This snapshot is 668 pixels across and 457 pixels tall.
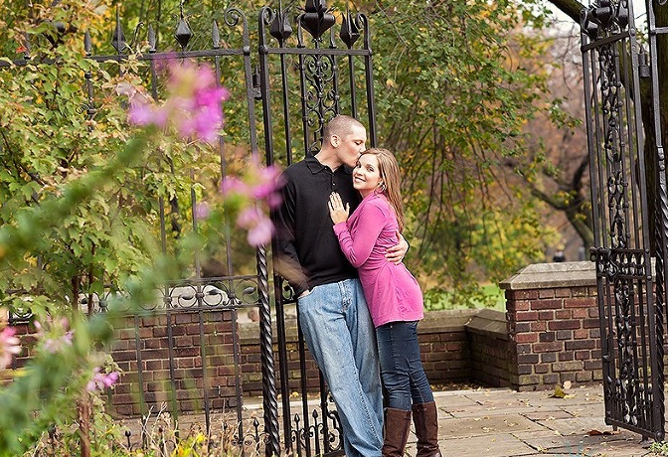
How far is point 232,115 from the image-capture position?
67.7 ft

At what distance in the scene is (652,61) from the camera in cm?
1238

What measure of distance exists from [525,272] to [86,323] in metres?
15.3

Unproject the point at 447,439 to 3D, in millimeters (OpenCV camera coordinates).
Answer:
(736, 1366, 13707)

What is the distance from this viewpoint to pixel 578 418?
14.7 metres

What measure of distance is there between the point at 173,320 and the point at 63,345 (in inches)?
563

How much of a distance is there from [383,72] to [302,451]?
8.26m

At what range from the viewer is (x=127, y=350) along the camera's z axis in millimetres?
16812

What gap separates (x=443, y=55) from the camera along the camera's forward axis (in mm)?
20741

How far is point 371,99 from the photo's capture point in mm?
12176

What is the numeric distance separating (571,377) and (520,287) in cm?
89

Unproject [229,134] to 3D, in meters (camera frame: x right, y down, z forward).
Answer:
(-1.01, -0.91, 20.43)

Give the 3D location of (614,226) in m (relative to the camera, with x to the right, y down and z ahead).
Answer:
(1.79, -0.02, 13.56)

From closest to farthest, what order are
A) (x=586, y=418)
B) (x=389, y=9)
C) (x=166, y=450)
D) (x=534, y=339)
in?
(x=166, y=450) < (x=586, y=418) < (x=534, y=339) < (x=389, y=9)

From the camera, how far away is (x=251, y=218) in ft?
8.34

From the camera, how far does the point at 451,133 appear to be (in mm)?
23157

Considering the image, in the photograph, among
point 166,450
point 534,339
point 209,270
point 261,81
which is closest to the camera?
point 166,450

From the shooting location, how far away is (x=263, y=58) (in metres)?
11.7

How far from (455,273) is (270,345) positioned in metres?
19.2

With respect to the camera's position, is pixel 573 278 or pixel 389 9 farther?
pixel 389 9

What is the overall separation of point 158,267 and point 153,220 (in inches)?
408

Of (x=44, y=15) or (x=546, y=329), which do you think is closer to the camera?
(x=44, y=15)

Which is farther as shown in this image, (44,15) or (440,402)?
(440,402)
